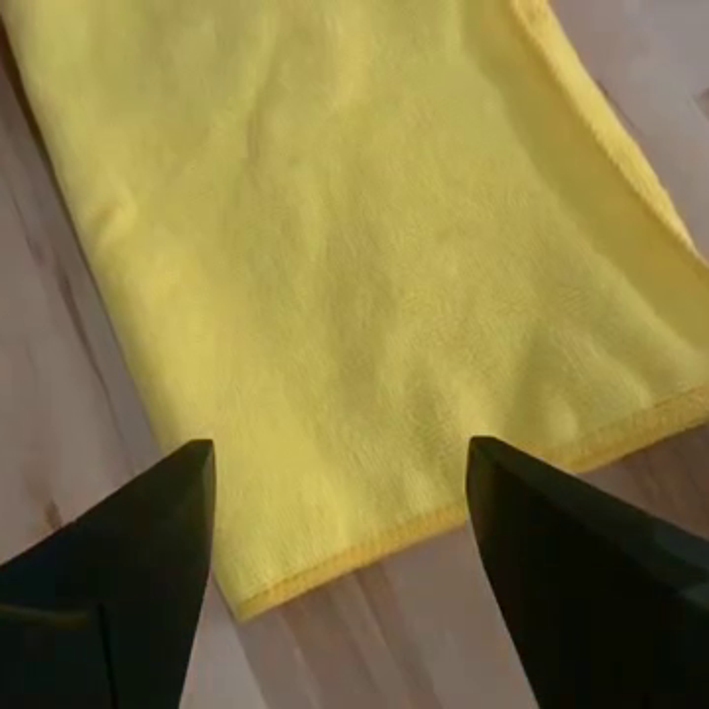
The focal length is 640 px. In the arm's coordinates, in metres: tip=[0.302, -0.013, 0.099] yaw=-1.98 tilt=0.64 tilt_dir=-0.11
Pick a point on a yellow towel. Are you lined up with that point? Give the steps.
Yellow towel: at (404, 276)
Going straight down, the gripper lands at: (389, 490)
Offset right in the picture ≈ 0.009 m
Offset up in the picture ≈ 0.075 m
Picture right, in the arm's axes = (cos(yaw), sin(yaw)) = (cos(-1.98), sin(-1.98)) = (-0.398, -0.917)
Picture up, in the arm's axes = (-sin(yaw), cos(yaw)) = (0.917, -0.398)
Move = offset right * picture right + offset up * picture up = 0.009 * (-0.398, -0.917) + 0.075 * (0.917, -0.398) = (0.065, -0.038) m
Target = tip + move = (0.302, -0.013) + (0.065, -0.038) = (0.367, -0.051) m
Distance to move = sqrt(0.065^2 + (-0.038)^2) = 0.075 m
Lined up (within 0.02 m)? 0.075 >= 0.02, so no
